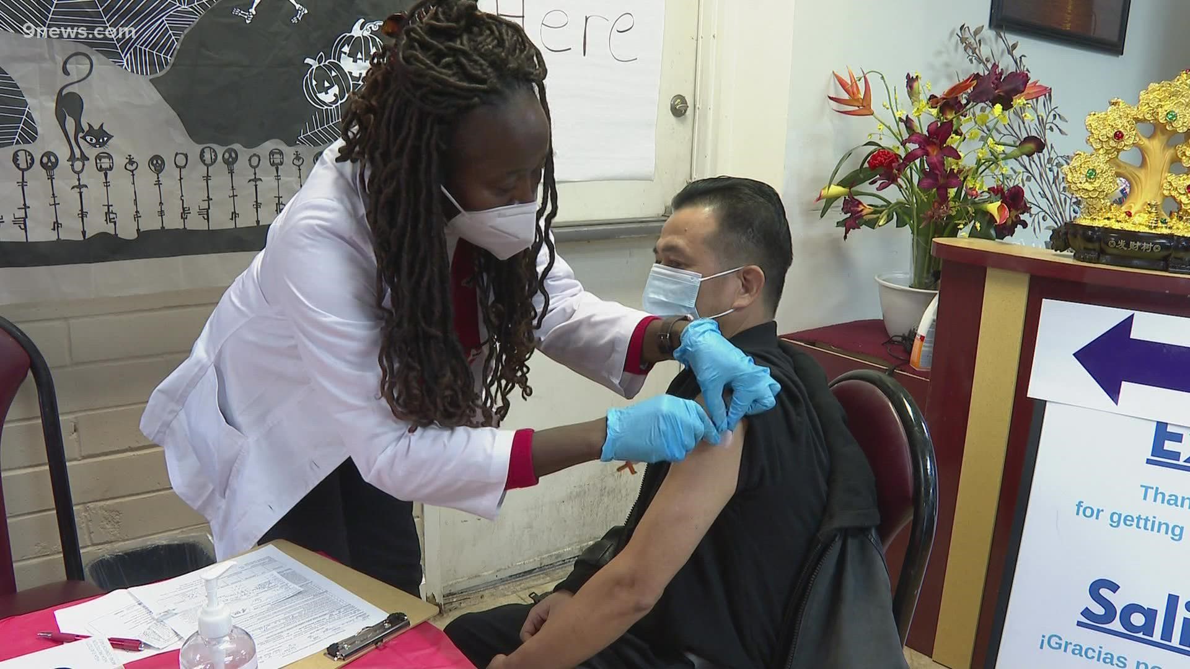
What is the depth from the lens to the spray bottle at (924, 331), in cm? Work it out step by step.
Edge pixels: (936, 292), (927, 371)
Real size parallel to the image plane ≈ 19.4 cm
Size in the image = √((936 - 927)² + (371 - 292)²) = 80 px
Focal length ≈ 860 px
Distance = focal length × real size / size in the image = 860 × 19.4 / 80 = 208.6 cm
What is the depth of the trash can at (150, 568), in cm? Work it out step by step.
Edge pixels: (88, 576), (211, 551)
Real size parallel to the image plane ≈ 27.4 cm
Size in the image = √((211 - 88)² + (576 - 551)²) = 126 px
Distance = focal length × real size / size in the image = 860 × 27.4 / 126 = 187.0 cm
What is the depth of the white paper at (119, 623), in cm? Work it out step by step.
Edge pixels: (55, 612), (183, 641)
Real size parallel to the image plane ≈ 14.3 cm
Size in the image = √((183 - 55)² + (641 - 612)²) = 131 px
Distance = focal length × real size / size in the image = 860 × 14.3 / 131 = 93.9 cm
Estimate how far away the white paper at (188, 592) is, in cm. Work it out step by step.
Edge pixels: (151, 612), (292, 568)
Real size parallel to the image plane ≈ 17.2 cm
Size in the image = √((292 - 151)² + (612 - 568)²) = 148 px
Distance = focal length × real size / size in the image = 860 × 17.2 / 148 = 99.9 cm
